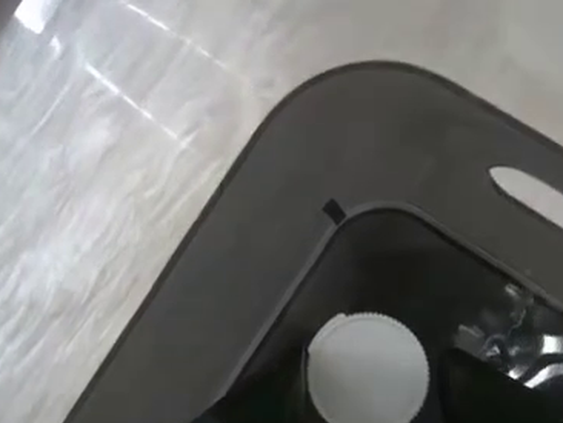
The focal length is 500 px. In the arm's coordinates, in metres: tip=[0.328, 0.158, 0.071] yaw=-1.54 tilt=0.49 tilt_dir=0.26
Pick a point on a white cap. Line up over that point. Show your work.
White cap: at (366, 360)
Spot straight below the gripper: (375, 368)
Error right in the image ≈ -0.001 m
Error up in the image ≈ 0.002 m
Image right, in the arm's axes = (cos(yaw), sin(yaw)) = (cos(-1.54), sin(-1.54)) = (0.031, -1.000)
Image up, in the arm's axes = (-sin(yaw), cos(yaw)) = (1.000, 0.031)
Move = error right × image right + error up × image up = -0.001 × (0.031, -1.000) + 0.002 × (1.000, 0.031) = (0.002, 0.001) m
Goal = tip + move = (0.328, 0.158) + (0.002, 0.001) = (0.330, 0.159) m
Distance to move = √(0.002² + 0.001²) = 0.002 m
Already lined up (within 0.02 m)? 0.002 < 0.02, so yes
